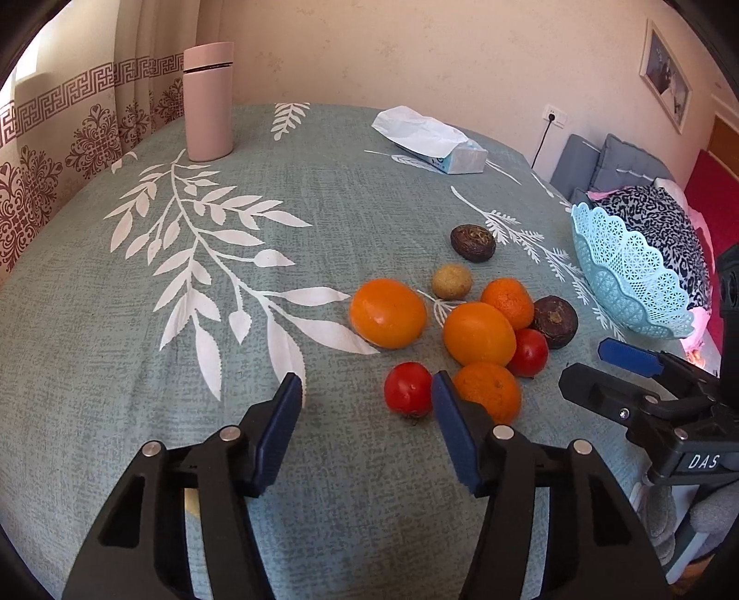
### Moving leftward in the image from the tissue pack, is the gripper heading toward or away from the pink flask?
Toward

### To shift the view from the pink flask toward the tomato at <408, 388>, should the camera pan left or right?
Right

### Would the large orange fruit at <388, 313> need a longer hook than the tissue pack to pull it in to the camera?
No

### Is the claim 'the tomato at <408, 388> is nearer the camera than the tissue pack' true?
Yes

